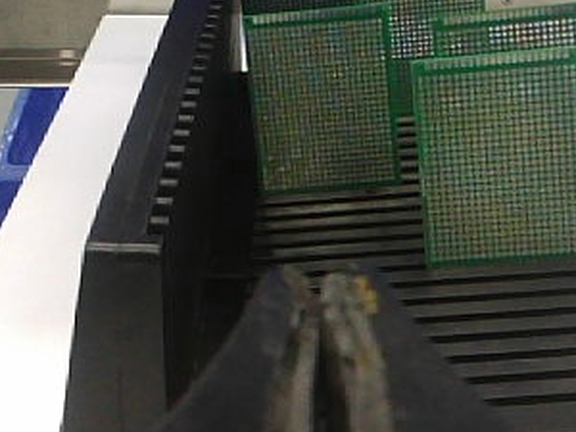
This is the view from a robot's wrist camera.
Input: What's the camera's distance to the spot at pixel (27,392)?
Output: Roughly 340 millimeters.
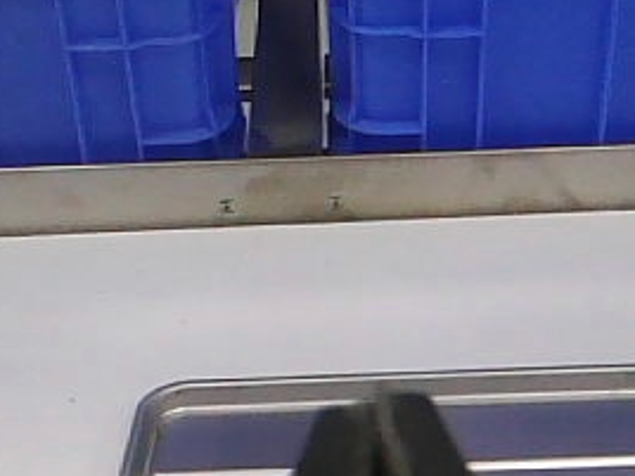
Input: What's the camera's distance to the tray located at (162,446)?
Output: Roughly 444 millimeters.
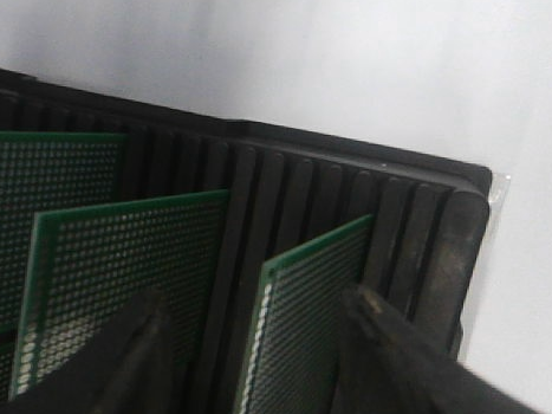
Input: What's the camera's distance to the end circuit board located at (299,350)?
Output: Roughly 153 millimeters.
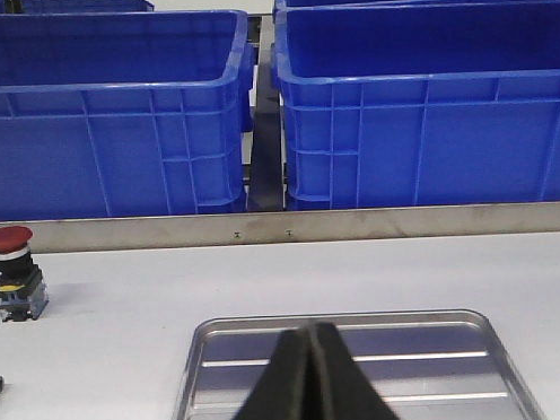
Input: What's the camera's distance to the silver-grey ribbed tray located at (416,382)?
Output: Roughly 395 millimeters.
